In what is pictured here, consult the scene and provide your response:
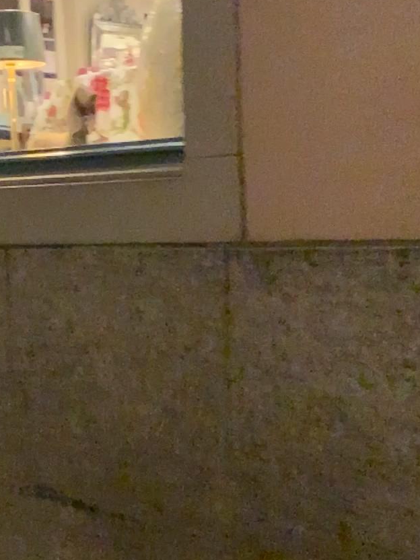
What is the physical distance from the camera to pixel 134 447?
232 centimetres

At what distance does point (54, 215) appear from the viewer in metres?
2.42

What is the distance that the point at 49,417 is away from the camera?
2.46 metres

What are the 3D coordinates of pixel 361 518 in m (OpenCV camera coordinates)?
(0.28, 0.45, 2.02)

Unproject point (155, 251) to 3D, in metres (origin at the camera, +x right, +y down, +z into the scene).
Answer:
(-0.12, -0.06, 2.27)

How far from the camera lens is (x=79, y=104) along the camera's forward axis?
265cm

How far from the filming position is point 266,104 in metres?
2.10

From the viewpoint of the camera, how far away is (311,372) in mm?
2063

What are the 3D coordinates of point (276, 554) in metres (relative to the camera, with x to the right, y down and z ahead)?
(0.13, 0.54, 2.13)

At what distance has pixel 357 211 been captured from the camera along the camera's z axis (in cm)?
202

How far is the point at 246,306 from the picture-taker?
215 cm

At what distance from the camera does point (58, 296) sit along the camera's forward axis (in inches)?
95.4
